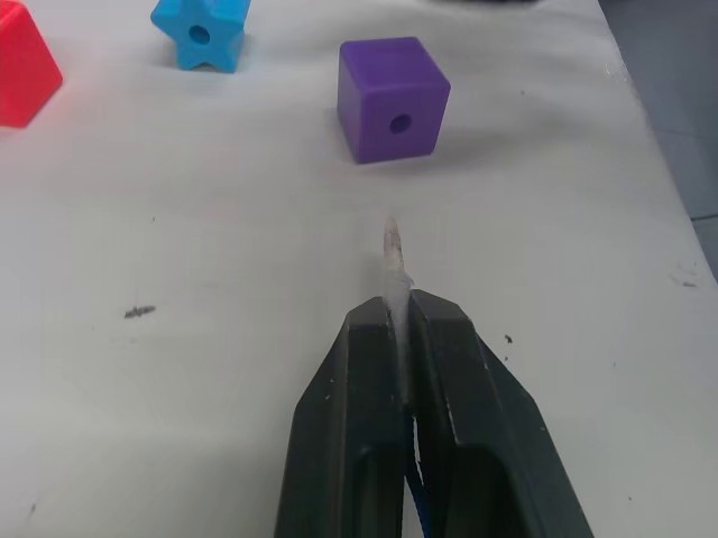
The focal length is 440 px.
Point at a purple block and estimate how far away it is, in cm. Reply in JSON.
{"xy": [395, 89], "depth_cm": 13.3}
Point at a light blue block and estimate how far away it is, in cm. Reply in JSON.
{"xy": [205, 28], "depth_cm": 16.0}
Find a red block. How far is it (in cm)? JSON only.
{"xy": [30, 77], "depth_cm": 15.2}
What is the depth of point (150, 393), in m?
0.101
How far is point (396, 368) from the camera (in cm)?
6.9
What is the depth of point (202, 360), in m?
0.107
